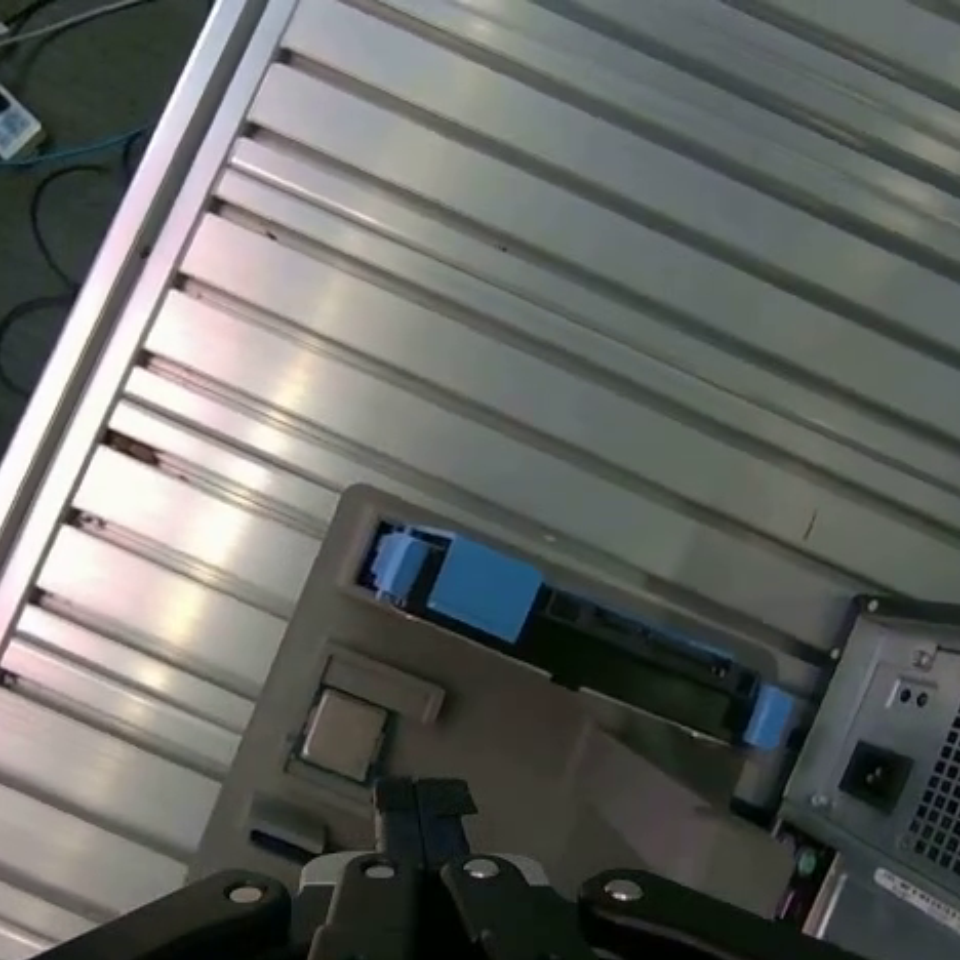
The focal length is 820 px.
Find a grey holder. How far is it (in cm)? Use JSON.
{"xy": [534, 721], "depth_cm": 36.8}
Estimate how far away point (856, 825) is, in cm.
33.7
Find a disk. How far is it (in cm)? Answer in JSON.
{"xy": [638, 651], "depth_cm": 22.4}
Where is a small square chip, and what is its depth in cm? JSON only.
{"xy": [341, 733], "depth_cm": 35.7}
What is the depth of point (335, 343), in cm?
38.3
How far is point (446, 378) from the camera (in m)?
0.382
